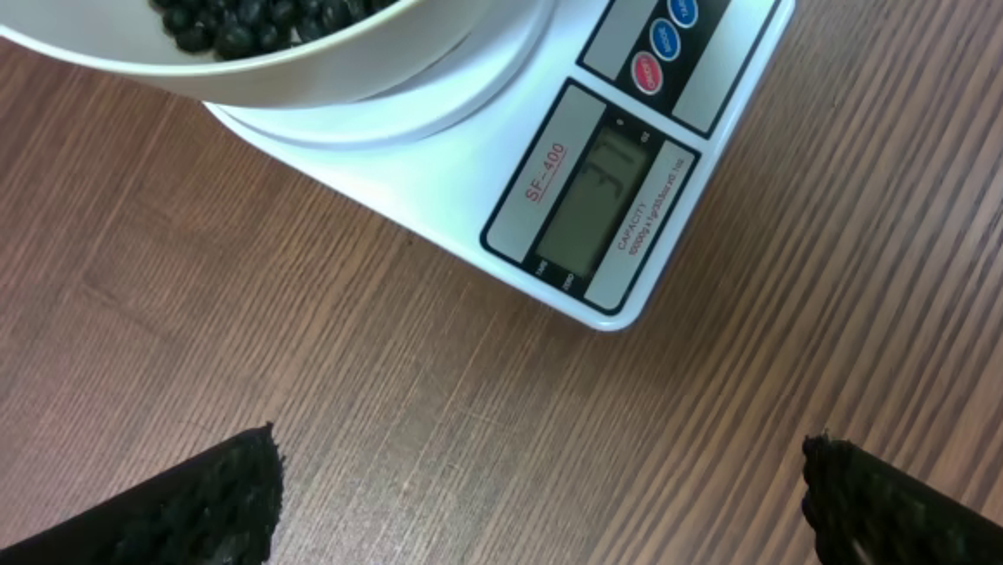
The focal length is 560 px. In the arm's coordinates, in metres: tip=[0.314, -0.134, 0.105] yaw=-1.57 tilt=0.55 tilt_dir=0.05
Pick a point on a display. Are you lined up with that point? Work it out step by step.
Display: pixel (575, 240)
Going straight down, the gripper lands at: (562, 384)
Offset right in the picture ≈ 0.005 m
Offset up in the picture ≈ 0.052 m
Picture right, in the arm's axes = (cos(yaw), sin(yaw)) = (cos(-1.57), sin(-1.57)) = (0.001, -1.000)
Picture up, in the arm's axes = (-sin(yaw), cos(yaw)) = (1.000, 0.001)
Move = offset right * picture right + offset up * picture up = 0.005 * (0.001, -1.000) + 0.052 * (1.000, 0.001) = (0.052, -0.005) m
Goal = tip + move = (0.314, -0.134) + (0.052, -0.005) = (0.366, -0.139) m
Distance to move = sqrt(0.052^2 + (-0.005)^2) = 0.052 m
Lined up (within 0.02 m)? 0.052 >= 0.02, so no
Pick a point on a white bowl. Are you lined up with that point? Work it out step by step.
White bowl: pixel (78, 14)
Going straight down, the gripper lands at: (562, 384)
Offset right in the picture ≈ -0.127 m
Offset up in the picture ≈ 0.103 m
Picture right, in the arm's axes = (cos(yaw), sin(yaw)) = (cos(-1.57), sin(-1.57)) = (0.001, -1.000)
Picture up, in the arm's axes = (-sin(yaw), cos(yaw)) = (1.000, 0.001)
Move = offset right * picture right + offset up * picture up = -0.127 * (0.001, -1.000) + 0.103 * (1.000, 0.001) = (0.103, 0.127) m
Goal = tip + move = (0.314, -0.134) + (0.103, 0.127) = (0.417, -0.007) m
Distance to move = sqrt(0.103^2 + 0.127^2) = 0.164 m
Lined up (within 0.02 m)? 0.164 >= 0.02, so no
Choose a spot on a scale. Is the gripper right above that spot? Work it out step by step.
Scale: pixel (537, 153)
Going straight down, the gripper lands at: (562, 384)
Offset right in the picture ≈ -0.008 m
Offset up in the picture ≈ 0.082 m
Picture right, in the arm's axes = (cos(yaw), sin(yaw)) = (cos(-1.57), sin(-1.57)) = (0.001, -1.000)
Picture up, in the arm's axes = (-sin(yaw), cos(yaw)) = (1.000, 0.001)
Move = offset right * picture right + offset up * picture up = -0.008 * (0.001, -1.000) + 0.082 * (1.000, 0.001) = (0.082, 0.008) m
Goal = tip + move = (0.314, -0.134) + (0.082, 0.008) = (0.396, -0.126) m
Distance to move = sqrt(0.082^2 + 0.008^2) = 0.082 m
Lined up (within 0.02 m)? 0.082 >= 0.02, so no
